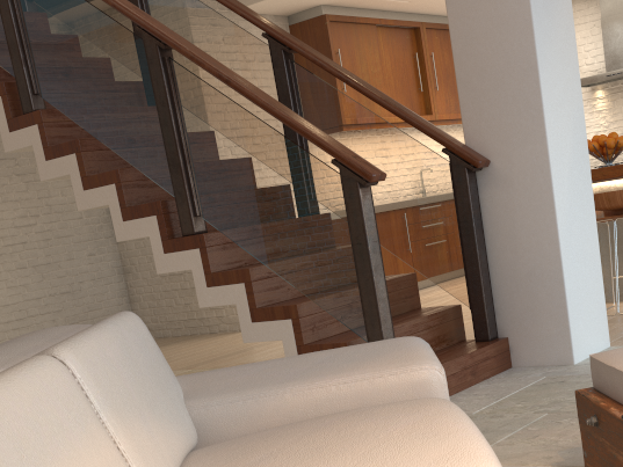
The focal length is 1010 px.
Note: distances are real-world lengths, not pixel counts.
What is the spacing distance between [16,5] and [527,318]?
3077 mm

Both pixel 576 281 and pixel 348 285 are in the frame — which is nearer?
pixel 348 285

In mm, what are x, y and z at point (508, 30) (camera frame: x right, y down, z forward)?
(926, -928, 4955)

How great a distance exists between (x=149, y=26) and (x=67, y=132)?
3.22ft

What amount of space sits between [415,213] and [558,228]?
2.55ft

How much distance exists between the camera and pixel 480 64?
5064 mm

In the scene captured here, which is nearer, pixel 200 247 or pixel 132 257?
pixel 200 247

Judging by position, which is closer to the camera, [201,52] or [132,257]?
[201,52]

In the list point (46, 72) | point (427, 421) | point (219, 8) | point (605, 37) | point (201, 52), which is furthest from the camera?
point (605, 37)

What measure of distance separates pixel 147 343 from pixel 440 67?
370 inches

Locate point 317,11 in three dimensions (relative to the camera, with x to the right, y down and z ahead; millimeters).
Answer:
(71, -2039, 10125)

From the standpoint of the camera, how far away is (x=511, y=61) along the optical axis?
4.96 metres

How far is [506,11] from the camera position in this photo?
4.96m

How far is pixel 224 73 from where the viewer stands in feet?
15.7

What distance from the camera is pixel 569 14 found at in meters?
5.18

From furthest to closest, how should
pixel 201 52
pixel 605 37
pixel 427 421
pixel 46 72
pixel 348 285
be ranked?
pixel 605 37
pixel 46 72
pixel 201 52
pixel 348 285
pixel 427 421

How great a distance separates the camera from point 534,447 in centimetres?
345

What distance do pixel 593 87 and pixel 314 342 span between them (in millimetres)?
8212

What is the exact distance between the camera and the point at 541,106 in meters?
4.89

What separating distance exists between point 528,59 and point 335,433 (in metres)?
3.11

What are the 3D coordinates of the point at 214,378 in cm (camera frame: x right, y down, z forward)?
(-28, 41, 289)

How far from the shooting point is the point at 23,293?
31.0 ft

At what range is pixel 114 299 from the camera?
10.2 m
